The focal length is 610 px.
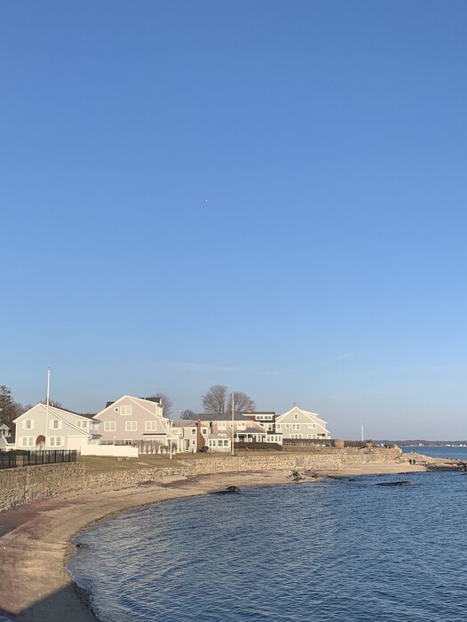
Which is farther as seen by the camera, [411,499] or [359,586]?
[411,499]

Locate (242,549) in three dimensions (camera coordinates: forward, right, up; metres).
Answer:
(36.14, 0.57, -14.67)

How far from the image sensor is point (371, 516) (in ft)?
177

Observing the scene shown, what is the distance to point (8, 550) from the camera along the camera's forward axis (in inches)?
1179

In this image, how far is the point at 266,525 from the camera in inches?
1834

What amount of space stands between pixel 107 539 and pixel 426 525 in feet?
87.7

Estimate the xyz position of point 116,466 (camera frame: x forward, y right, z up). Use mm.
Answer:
(70584, -13879, -18621)

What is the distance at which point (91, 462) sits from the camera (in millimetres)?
69872

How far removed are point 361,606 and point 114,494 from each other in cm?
3879

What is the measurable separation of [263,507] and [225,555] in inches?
1006

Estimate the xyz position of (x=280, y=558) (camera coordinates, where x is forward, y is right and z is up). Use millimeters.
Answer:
(33777, 2660, -14213)

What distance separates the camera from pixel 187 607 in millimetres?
23353

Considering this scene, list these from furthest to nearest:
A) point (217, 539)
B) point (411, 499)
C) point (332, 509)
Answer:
point (411, 499) → point (332, 509) → point (217, 539)

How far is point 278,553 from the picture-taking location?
35.4 meters

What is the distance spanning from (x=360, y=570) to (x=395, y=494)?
48.9m

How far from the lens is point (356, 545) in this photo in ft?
128

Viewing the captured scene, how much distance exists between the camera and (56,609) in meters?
21.4

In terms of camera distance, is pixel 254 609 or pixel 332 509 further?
pixel 332 509

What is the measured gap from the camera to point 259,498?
221 ft

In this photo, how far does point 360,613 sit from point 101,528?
2469cm

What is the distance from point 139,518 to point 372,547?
19.0 metres

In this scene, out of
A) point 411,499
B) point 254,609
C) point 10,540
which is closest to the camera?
point 254,609

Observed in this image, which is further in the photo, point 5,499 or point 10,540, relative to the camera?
point 5,499
